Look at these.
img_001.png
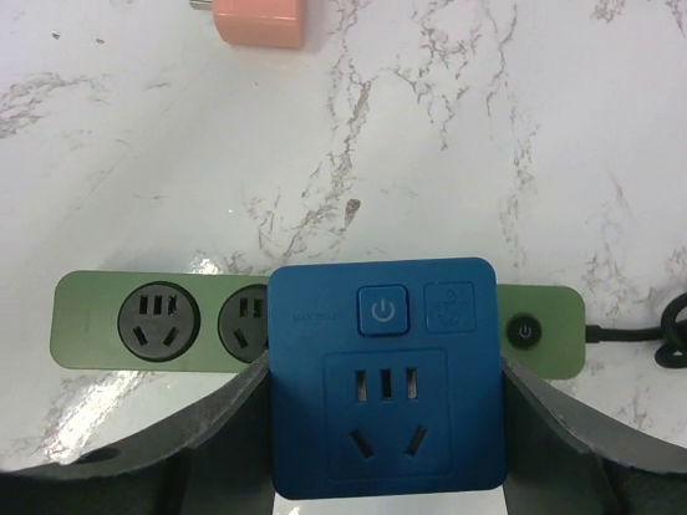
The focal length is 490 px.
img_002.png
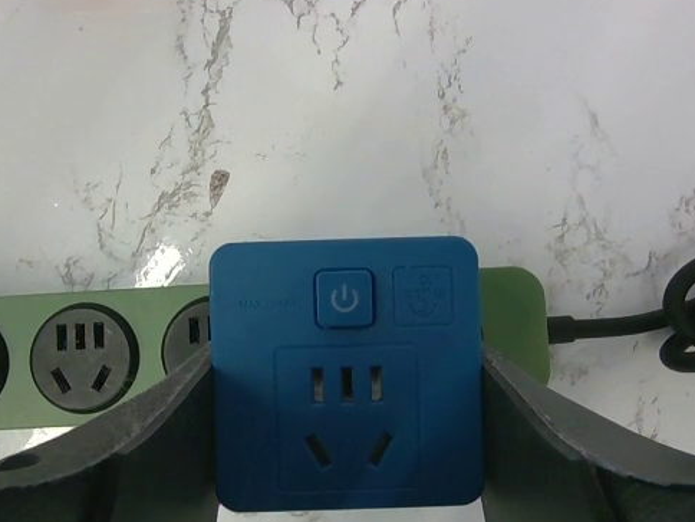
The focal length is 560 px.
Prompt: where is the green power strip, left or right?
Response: right

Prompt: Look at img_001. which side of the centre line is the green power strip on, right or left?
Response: left

